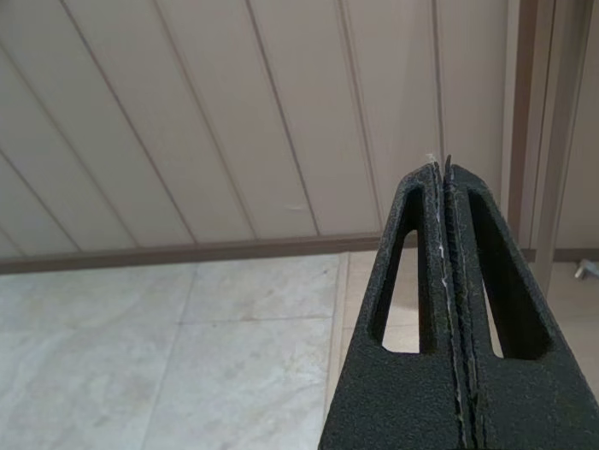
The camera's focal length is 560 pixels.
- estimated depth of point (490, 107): 80.6 centimeters.
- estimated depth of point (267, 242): 108.7 centimeters.
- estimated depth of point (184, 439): 90.9 centimeters.
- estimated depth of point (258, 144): 90.9 centimeters.
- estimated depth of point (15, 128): 94.2 centimeters.
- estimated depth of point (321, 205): 100.1 centimeters.
